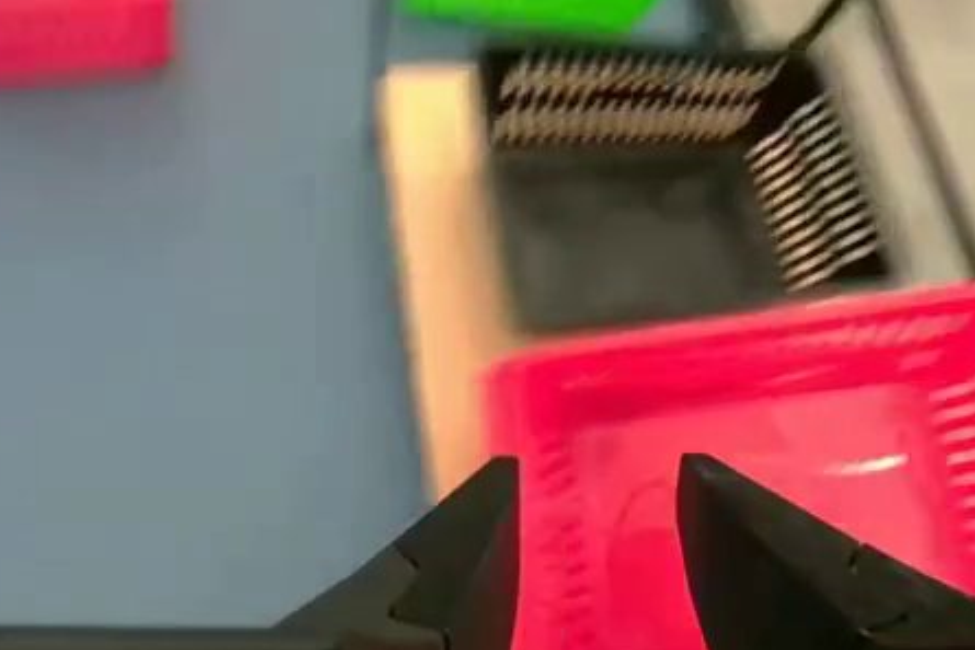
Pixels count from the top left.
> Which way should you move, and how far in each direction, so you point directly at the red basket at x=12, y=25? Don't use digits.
twenty-two centimetres left, eight centimetres up
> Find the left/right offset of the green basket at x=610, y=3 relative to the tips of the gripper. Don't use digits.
three centimetres right
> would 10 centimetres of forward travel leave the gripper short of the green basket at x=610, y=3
yes
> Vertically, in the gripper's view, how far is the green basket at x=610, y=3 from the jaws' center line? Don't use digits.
ten centimetres up
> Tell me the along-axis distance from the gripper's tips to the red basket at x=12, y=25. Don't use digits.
twenty-two centimetres
